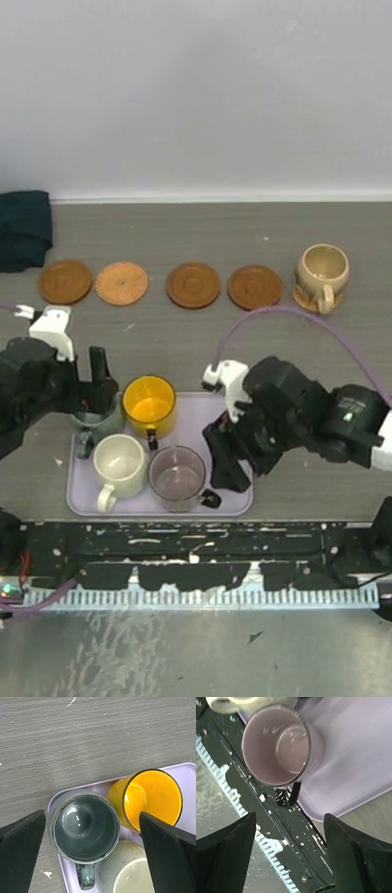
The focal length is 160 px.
Q: To get my fingers lined up with the grey-green cup at pixel (84, 827), which way and how far do I move sideways? Reply in plain English.
A: 14 mm to the left.
Q: how far ahead along the gripper direction is the grey-green cup at pixel (84, 827)
Reply in plain English.
A: Roughly 43 mm.
